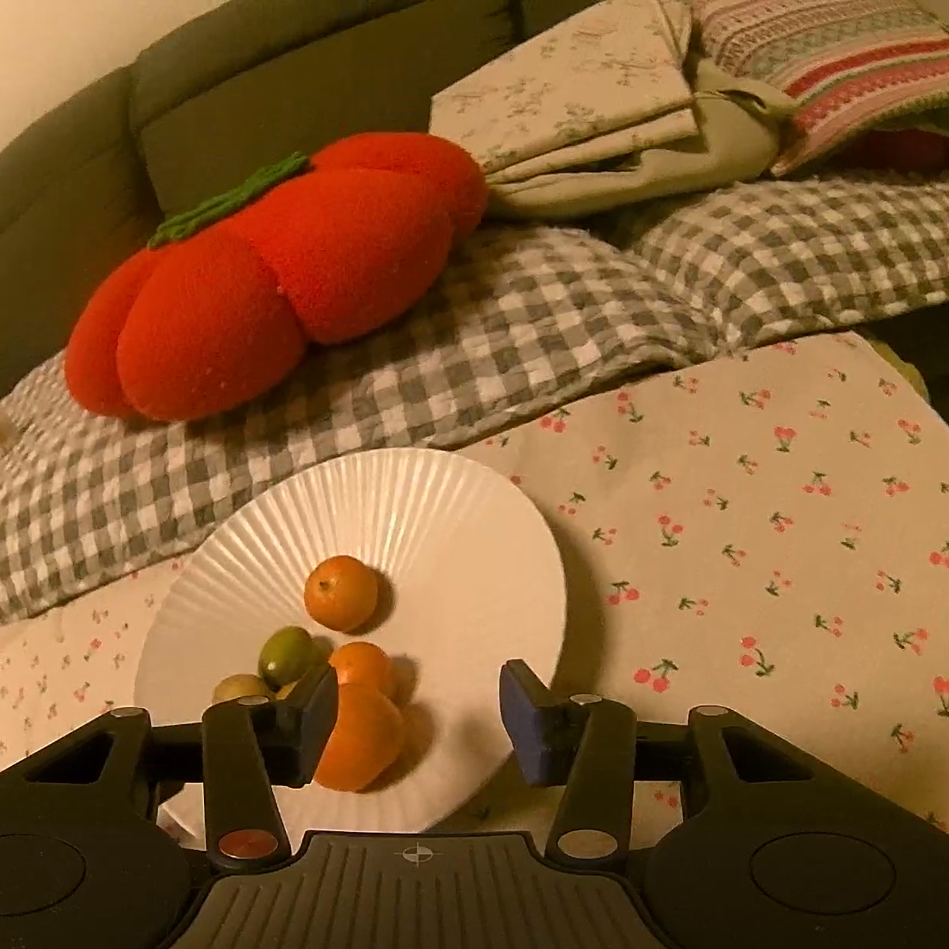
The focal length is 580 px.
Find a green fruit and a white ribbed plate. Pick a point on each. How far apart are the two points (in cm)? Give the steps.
Green fruit: at (287, 652), depth ≈ 25.6 cm
White ribbed plate: at (467, 557), depth ≈ 26.2 cm
Gap in the image plane ≈ 9.3 cm
Depth gap = 26.2 - 25.6 = 0.6 cm
Distance = sqrt(gap in the image plane^2 + depth gap^2) = sqrt(9.3^2 + 0.6^2) = 9.3 cm
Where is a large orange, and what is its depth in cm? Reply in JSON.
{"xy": [369, 733], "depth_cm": 19.4}
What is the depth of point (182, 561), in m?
0.37
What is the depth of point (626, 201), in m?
0.41
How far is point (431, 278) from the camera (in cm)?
33.2
